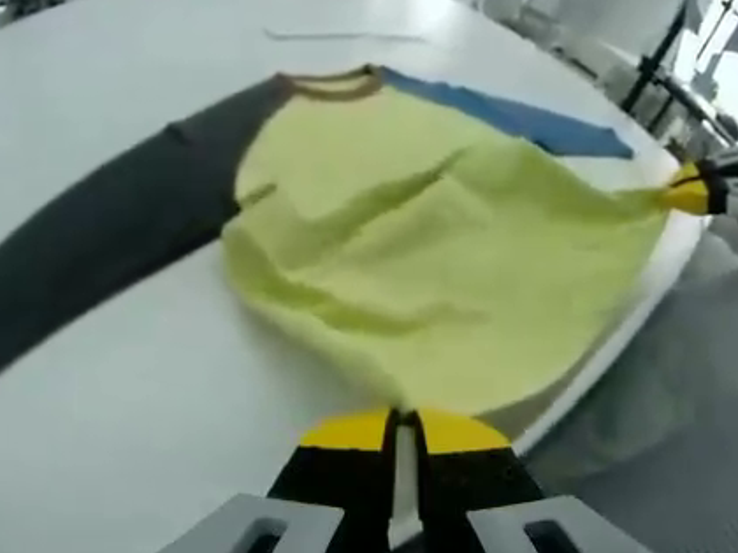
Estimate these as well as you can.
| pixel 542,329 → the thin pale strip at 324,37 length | 51 centimeters |
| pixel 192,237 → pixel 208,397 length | 11 centimeters |
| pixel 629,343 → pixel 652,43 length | 474 centimeters |
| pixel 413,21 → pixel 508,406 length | 75 centimeters |
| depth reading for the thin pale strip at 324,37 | 48 centimeters |
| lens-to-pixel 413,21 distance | 64 centimeters |
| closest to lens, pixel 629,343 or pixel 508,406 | Pixel 508,406 |
